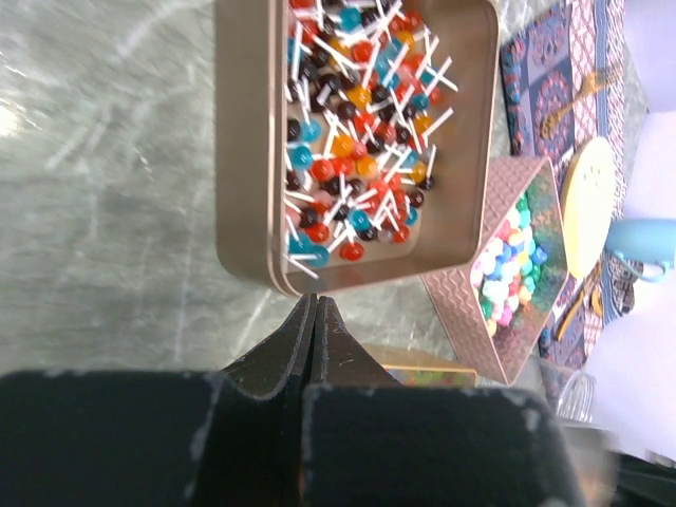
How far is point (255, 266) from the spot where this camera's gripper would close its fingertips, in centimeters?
6.5

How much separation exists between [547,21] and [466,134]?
0.251 metres

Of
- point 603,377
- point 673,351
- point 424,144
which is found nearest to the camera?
point 424,144

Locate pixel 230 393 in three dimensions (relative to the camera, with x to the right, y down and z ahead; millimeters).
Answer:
(-10, 13, 39)

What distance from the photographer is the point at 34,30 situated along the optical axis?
16.2 centimetres

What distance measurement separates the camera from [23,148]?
0.544ft

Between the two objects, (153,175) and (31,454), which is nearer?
(31,454)

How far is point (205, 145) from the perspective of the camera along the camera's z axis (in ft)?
0.711

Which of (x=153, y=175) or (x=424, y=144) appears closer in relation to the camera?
(x=153, y=175)

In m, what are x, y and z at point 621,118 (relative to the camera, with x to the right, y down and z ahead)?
(0.478, -0.230, 0.686)

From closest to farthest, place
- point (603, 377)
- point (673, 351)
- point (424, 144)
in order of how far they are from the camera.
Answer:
point (424, 144), point (673, 351), point (603, 377)

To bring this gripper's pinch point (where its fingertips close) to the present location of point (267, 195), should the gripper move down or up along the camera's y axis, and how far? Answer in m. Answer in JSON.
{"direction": "up", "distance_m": 0.045}

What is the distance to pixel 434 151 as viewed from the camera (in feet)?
1.026

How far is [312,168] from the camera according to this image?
0.257 metres

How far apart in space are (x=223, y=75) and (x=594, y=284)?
2.432 ft

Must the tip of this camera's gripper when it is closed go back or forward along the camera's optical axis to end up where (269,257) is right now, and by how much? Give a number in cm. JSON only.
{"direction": "forward", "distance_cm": 4.3}

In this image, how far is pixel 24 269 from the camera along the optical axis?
0.565 ft

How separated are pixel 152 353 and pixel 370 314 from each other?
166mm

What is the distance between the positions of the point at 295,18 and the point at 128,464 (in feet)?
0.815

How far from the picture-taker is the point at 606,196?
2.146 feet

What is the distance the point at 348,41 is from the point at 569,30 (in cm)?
38.9

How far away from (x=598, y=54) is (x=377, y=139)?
48.5 cm

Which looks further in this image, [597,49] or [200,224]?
[597,49]

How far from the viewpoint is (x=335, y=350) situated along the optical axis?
0.306 ft

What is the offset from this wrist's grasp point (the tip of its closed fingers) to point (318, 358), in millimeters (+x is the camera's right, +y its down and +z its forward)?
(2, 4, -61)

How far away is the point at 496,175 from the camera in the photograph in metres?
0.398

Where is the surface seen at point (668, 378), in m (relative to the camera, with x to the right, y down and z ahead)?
(0.597, 0.221, 0.737)
